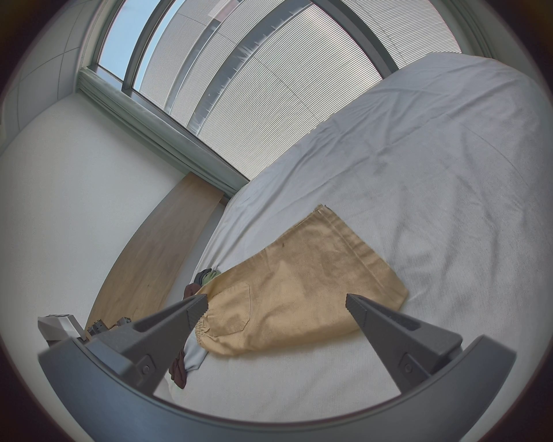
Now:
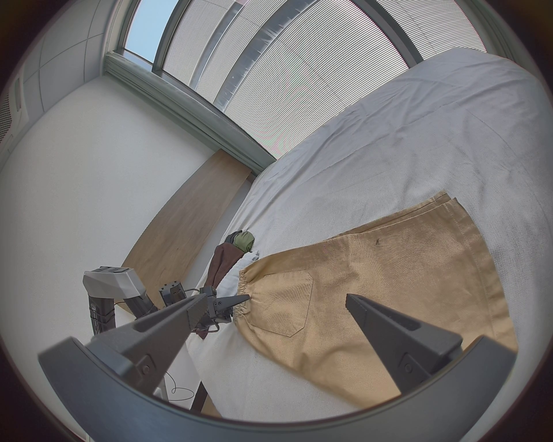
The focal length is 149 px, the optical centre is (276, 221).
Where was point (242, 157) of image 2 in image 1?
[213, 180]
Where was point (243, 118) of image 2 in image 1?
[213, 140]
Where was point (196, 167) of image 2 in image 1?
[165, 192]
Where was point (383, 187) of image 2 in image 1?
[366, 234]
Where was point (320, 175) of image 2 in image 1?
[290, 208]
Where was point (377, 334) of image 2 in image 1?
on the gripper
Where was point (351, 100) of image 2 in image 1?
[324, 117]
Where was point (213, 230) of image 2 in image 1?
[186, 261]
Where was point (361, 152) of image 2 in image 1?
[336, 181]
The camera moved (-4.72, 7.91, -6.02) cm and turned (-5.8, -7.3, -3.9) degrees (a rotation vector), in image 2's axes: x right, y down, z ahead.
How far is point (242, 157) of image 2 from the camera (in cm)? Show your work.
Match in image 1: (213, 180)
Lens distortion: small
Without the rotation = (213, 180) rotated by (5.8, 7.3, 3.9) degrees = (236, 162)
Parallax in x = 236 - 242 = -6 px, too small to triangulate
Depth by eye ≈ 133.3 cm
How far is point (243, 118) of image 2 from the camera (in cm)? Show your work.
Match in image 1: (213, 140)
Lens distortion: too large to triangulate
Depth by eye ≈ 115.7 cm
